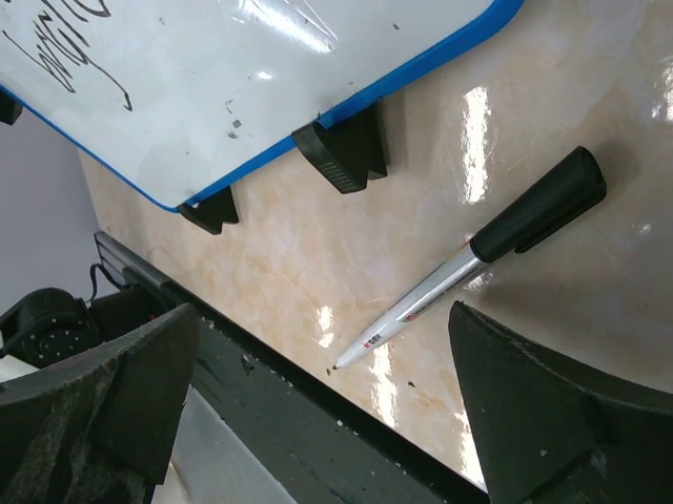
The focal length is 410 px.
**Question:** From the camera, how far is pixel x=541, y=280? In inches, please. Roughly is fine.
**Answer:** About 5 inches from the camera.

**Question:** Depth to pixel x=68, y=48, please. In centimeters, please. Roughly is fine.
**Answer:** I'd say 20 centimeters.

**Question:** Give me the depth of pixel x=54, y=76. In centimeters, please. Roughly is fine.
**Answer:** Close to 23 centimeters.

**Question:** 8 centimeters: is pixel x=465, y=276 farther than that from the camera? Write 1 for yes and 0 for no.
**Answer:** 1

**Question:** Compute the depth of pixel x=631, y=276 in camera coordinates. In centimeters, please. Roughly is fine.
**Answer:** Roughly 11 centimeters from the viewpoint.

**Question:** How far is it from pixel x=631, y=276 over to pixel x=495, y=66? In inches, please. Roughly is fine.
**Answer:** That's roughly 3 inches.

